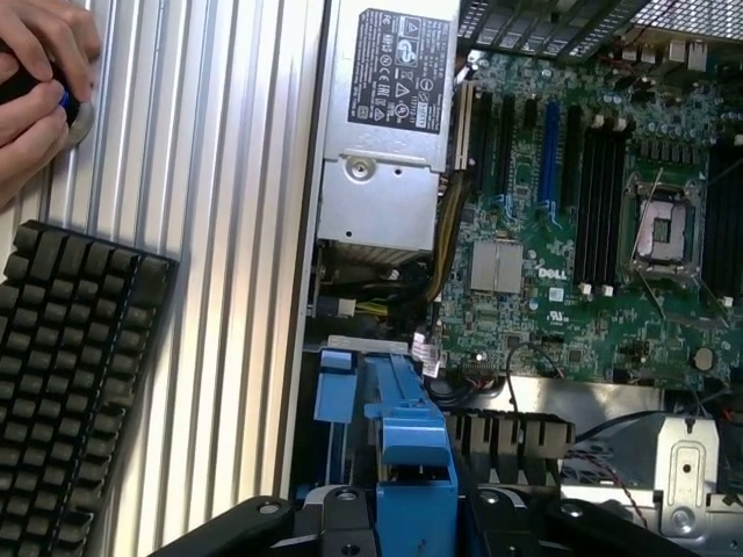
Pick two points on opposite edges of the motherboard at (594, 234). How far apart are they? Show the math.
True span ≈ 28.9 cm
Endpoints: (586, 380), (604, 59)
Span in pixels = √((604 - 586)² + (380 - 59)²) = 322 px
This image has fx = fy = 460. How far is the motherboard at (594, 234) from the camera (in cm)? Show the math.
Depth = focal length × true span / span in pixels = 460 × 28.9 / 322 = 41.3 cm
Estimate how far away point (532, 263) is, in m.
0.397
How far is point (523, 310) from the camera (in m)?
0.396
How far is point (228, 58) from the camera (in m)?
0.400
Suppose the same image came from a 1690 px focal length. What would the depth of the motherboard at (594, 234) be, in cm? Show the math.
Depth = focal length × true span / span in pixels = 1690 × 28.9 / 322 = 151.7 cm
